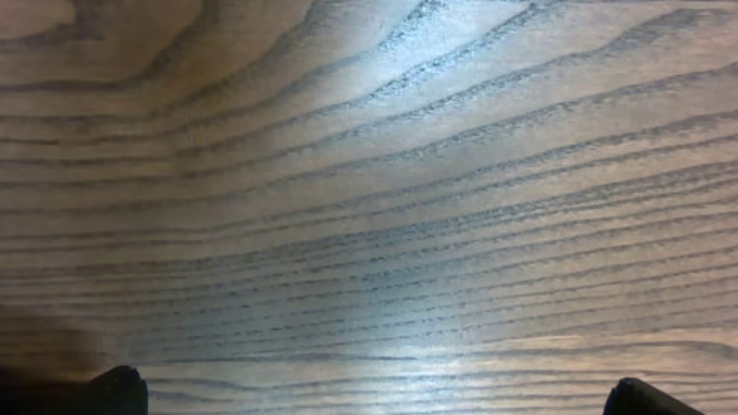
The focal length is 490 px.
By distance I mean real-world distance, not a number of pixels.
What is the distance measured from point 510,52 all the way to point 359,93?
0.049 meters

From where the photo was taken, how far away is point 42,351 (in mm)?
168

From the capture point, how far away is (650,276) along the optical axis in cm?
18.2

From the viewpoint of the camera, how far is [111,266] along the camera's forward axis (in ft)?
0.527

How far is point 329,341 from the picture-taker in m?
0.177

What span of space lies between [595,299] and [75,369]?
192 mm

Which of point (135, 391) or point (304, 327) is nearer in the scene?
point (135, 391)

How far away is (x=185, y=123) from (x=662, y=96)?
15.4 cm

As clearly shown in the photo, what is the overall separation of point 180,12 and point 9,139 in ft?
0.209

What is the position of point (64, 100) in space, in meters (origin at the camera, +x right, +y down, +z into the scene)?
(-0.089, -0.031, 0.144)

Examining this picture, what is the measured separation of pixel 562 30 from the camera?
0.150 meters

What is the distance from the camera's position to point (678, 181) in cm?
17.0

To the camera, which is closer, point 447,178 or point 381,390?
point 447,178

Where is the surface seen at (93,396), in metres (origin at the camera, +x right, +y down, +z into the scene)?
(-0.045, 0.031, 0.079)

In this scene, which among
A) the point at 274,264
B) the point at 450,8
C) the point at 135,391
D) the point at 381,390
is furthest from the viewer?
the point at 381,390

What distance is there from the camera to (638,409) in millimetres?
83

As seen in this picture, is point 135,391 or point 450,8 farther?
point 450,8

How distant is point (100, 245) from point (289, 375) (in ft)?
0.260

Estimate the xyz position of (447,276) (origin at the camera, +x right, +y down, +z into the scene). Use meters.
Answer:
(0.028, 0.025, 0.173)

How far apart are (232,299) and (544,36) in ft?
0.439

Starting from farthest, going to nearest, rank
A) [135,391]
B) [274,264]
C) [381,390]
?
[381,390], [274,264], [135,391]

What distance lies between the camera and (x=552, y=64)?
15.3 centimetres

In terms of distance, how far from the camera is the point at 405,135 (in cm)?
15.6
